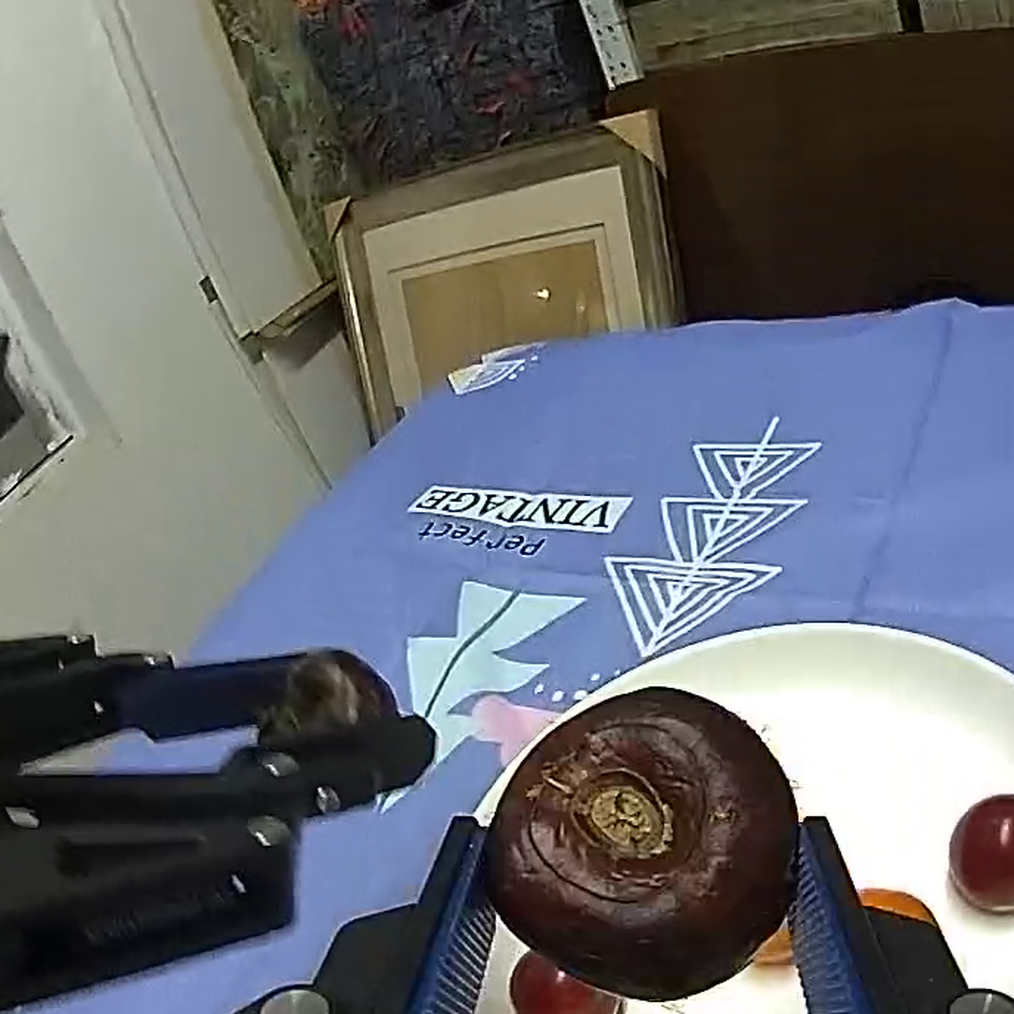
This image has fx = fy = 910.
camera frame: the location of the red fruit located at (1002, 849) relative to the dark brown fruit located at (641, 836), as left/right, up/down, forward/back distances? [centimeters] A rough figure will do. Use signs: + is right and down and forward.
[12, 5, 17]
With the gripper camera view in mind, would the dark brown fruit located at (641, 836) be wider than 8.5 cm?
no
